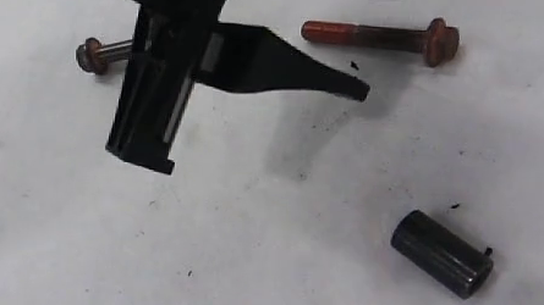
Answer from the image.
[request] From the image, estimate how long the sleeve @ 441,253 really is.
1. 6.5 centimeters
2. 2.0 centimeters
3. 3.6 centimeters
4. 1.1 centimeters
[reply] 3. 3.6 centimeters
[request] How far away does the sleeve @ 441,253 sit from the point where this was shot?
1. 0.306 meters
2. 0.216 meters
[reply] 2. 0.216 meters
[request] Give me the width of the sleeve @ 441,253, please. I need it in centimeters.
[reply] 1.7 centimeters.
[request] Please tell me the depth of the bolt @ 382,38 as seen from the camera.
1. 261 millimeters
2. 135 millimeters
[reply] 1. 261 millimeters
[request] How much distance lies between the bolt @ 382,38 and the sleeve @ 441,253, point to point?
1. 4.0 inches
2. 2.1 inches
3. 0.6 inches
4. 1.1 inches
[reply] 1. 4.0 inches
